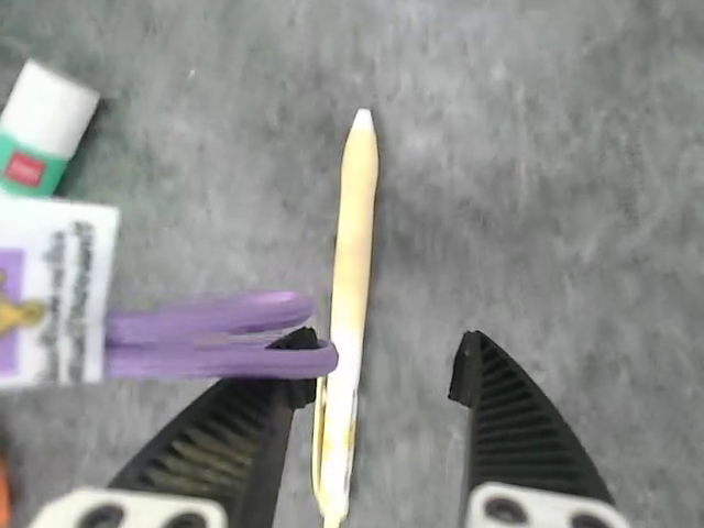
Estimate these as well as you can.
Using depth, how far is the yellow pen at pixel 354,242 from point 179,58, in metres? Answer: 0.081 m
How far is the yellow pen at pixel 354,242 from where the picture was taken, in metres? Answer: 0.159 m
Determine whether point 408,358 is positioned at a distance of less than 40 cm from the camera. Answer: yes
